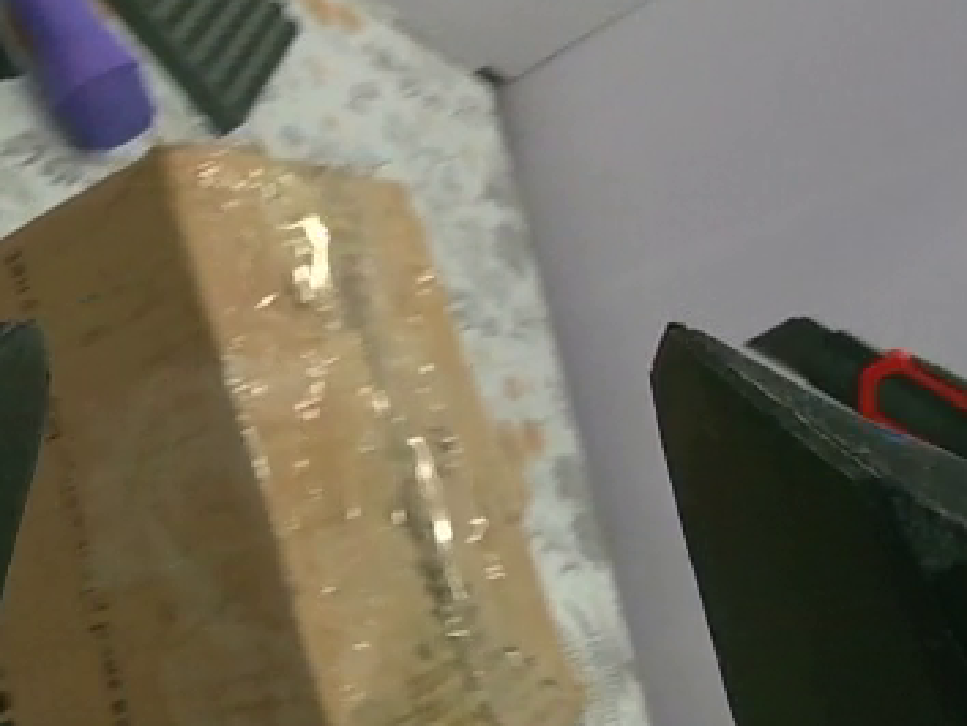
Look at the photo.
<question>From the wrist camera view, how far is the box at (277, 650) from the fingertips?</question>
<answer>~10.3 cm</answer>
